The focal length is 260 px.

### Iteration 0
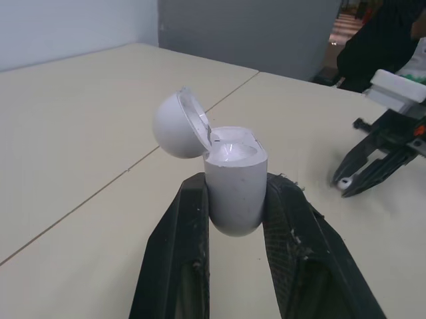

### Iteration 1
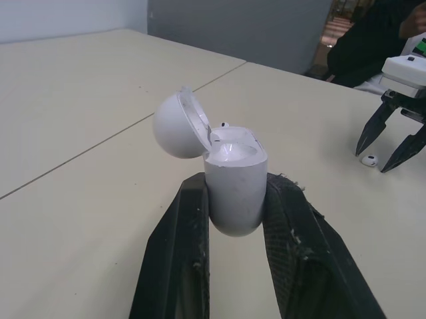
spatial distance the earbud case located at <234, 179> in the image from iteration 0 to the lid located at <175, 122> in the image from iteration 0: 24 mm
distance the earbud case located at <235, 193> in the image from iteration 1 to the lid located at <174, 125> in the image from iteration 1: 27 mm
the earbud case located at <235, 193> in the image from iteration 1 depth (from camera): 76 mm
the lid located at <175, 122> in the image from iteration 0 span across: 19 mm
